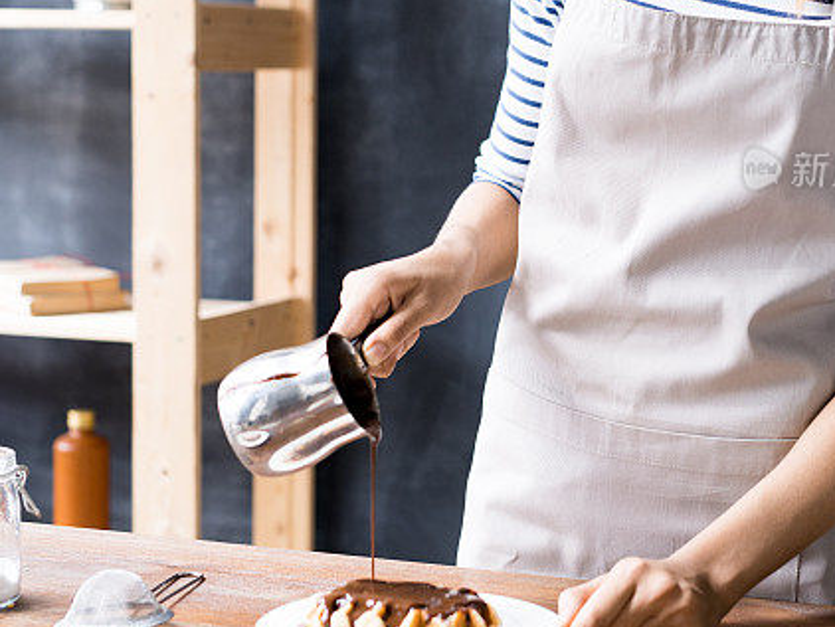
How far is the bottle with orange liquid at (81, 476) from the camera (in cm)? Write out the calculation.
Endpoints: (81, 409), (81, 528)
Physical span ~ 21.2 cm
Apparent span = 528 - 409 = 119 px
Focal length ~ 1650 px
Depth = focal length * physical span / apparent span = 1650 * 21.2 / 119 = 293.9 cm
